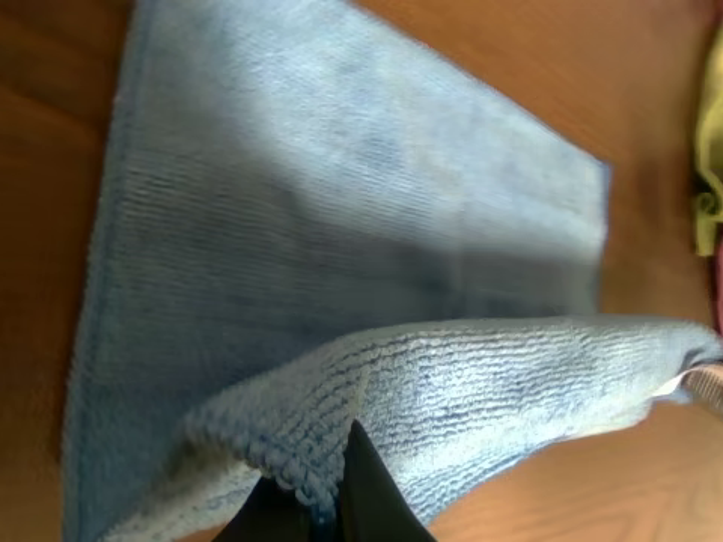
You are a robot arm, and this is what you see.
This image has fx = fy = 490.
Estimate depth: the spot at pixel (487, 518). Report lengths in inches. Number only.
10.1

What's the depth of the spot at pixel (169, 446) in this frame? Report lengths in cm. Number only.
13.5

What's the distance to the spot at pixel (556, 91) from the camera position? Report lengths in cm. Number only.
29.6

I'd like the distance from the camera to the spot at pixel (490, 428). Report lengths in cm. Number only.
16.4

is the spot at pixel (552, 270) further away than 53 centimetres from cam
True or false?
False.

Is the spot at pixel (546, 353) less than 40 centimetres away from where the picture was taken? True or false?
True.

